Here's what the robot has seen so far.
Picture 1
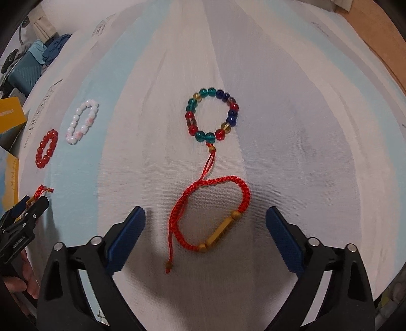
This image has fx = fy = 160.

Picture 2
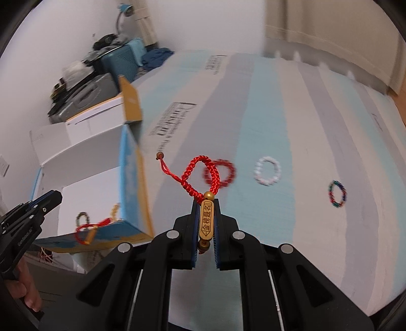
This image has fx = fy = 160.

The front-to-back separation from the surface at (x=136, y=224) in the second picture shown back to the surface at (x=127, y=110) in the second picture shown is 5 inches.
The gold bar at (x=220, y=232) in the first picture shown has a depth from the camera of 4 inches.
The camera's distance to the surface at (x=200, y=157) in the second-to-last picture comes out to 6 inches.
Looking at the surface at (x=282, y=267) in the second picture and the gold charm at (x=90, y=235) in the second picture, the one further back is the gold charm at (x=90, y=235) in the second picture.
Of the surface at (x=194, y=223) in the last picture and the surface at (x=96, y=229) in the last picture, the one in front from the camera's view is the surface at (x=194, y=223) in the last picture.
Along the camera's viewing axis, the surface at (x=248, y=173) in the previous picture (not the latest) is 5 inches out.
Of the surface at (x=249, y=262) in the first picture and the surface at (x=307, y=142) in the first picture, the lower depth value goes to the surface at (x=249, y=262) in the first picture.
